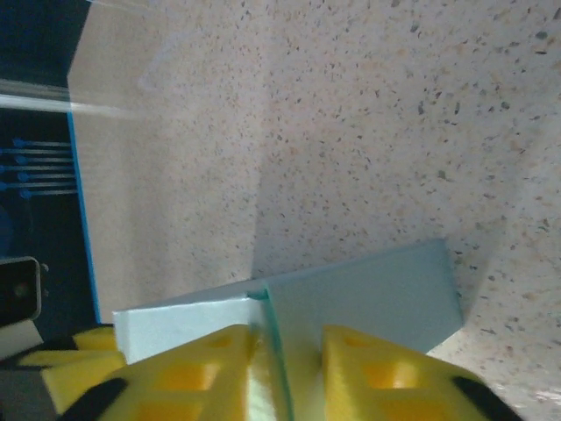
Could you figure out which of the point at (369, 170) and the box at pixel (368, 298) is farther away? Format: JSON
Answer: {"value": "point at (369, 170)"}
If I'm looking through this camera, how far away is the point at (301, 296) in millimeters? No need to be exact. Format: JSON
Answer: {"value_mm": 92}
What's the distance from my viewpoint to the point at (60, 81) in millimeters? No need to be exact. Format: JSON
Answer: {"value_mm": 731}
